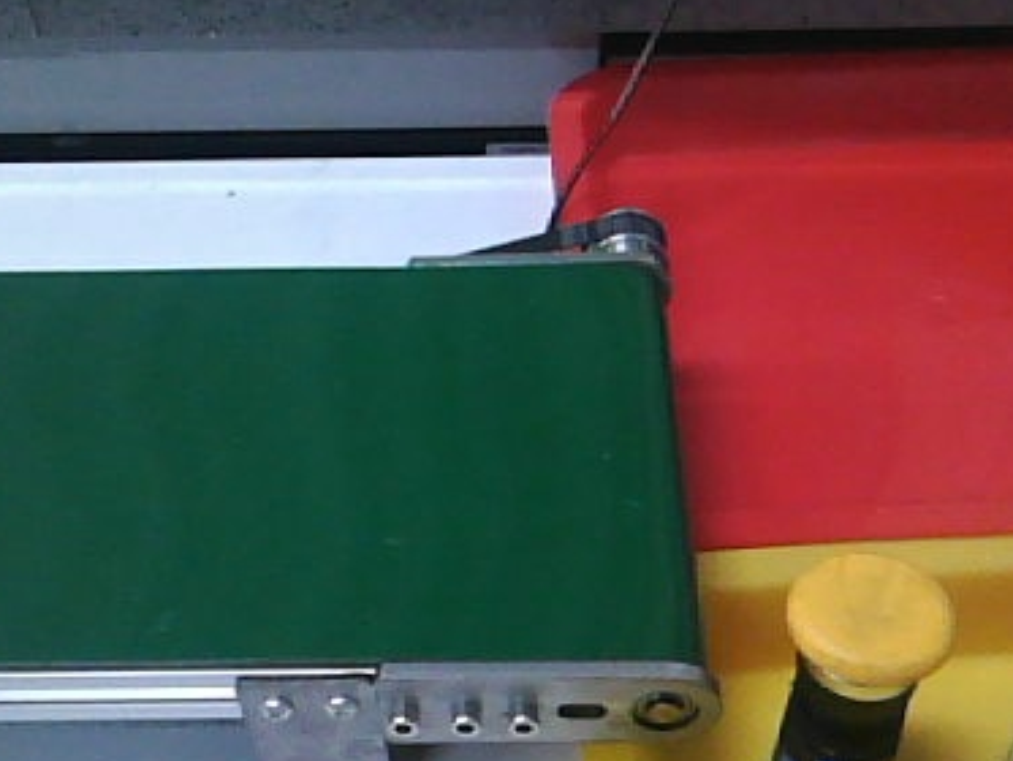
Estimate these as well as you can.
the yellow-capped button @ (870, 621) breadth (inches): 1.4
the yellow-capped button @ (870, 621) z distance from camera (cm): 30.8
